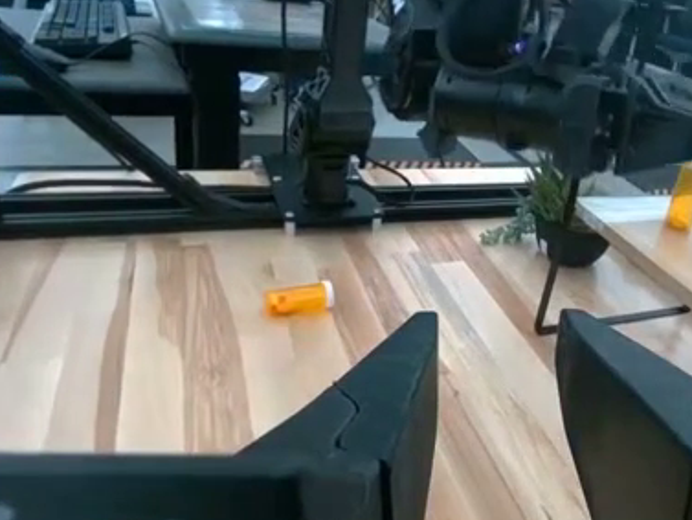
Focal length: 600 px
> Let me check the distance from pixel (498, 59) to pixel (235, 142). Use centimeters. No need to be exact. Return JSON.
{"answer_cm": 78}
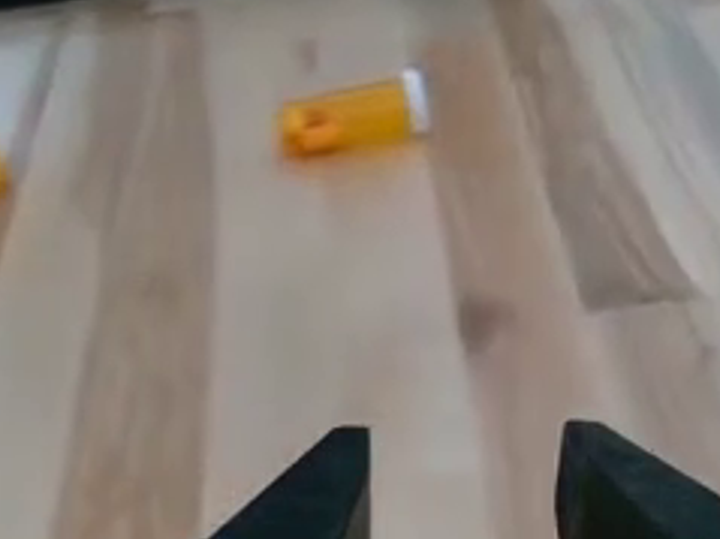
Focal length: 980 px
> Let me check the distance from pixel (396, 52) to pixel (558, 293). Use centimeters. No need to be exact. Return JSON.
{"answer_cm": 18}
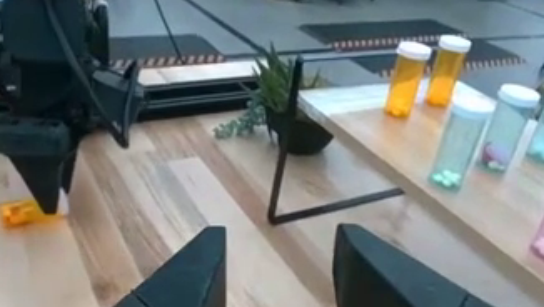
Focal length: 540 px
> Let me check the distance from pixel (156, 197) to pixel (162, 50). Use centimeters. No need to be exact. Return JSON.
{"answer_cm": 280}
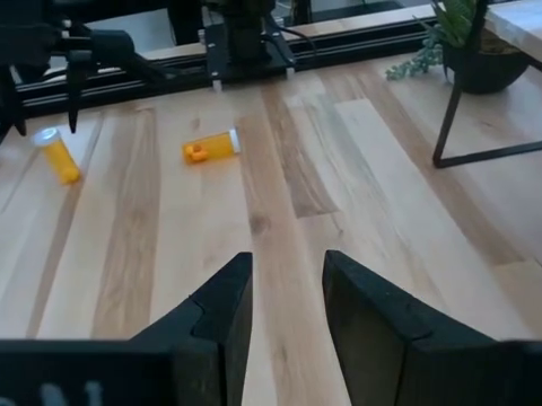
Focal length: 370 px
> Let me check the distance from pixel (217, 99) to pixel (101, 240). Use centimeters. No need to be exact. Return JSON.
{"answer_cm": 27}
